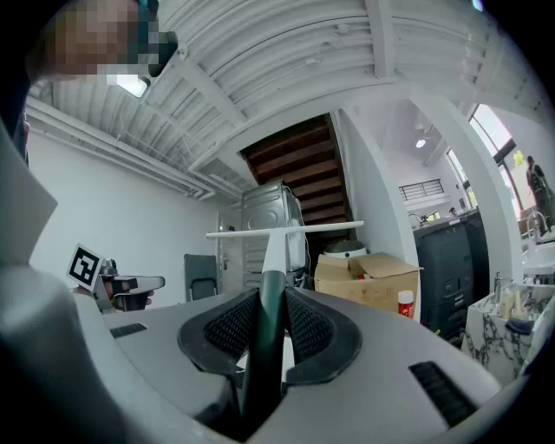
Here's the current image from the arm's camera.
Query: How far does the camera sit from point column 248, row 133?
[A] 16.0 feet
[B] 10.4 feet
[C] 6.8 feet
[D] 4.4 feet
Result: [D] 4.4 feet
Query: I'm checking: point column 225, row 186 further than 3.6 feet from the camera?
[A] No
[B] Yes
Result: [B] Yes
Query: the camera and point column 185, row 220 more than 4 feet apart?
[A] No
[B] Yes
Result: [B] Yes
